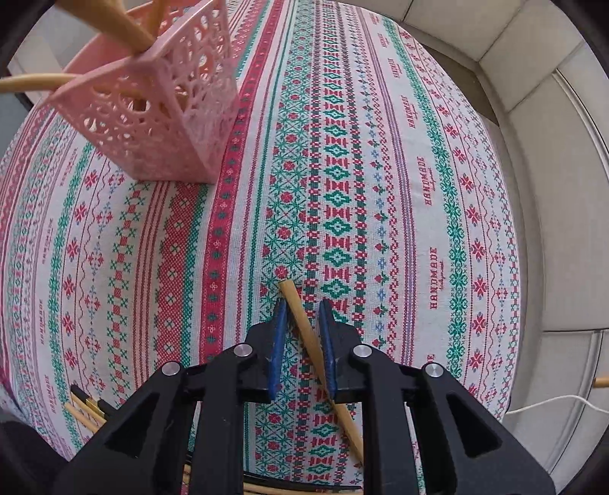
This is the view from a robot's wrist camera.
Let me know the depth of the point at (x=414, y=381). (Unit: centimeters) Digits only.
7
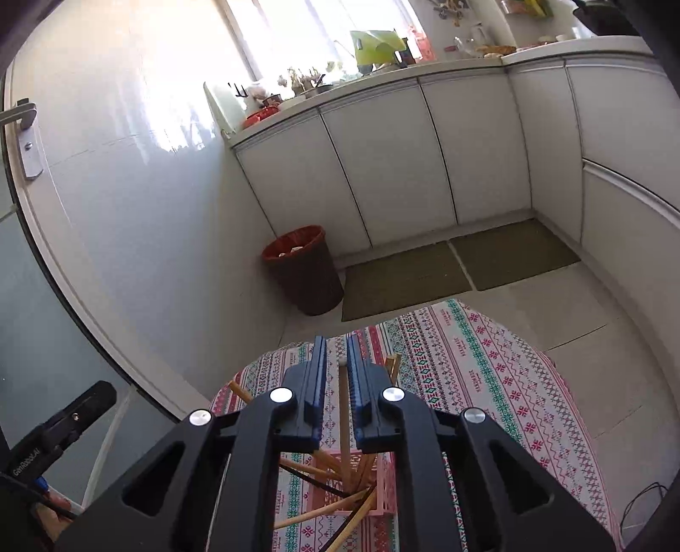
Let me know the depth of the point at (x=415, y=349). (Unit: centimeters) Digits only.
42
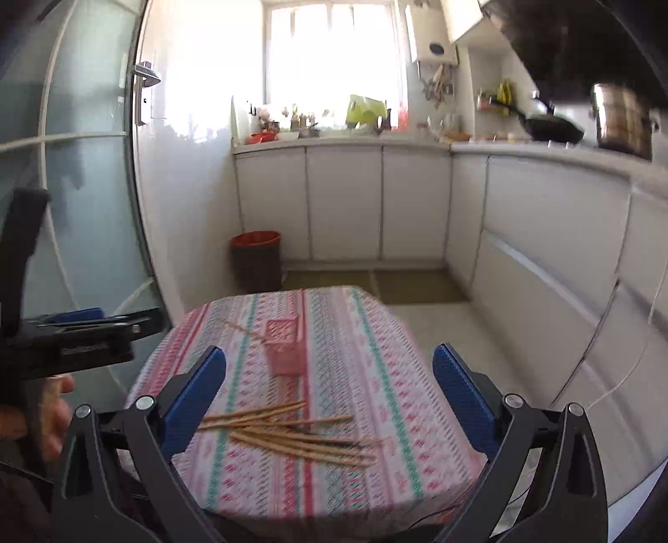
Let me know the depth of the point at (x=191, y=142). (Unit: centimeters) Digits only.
80
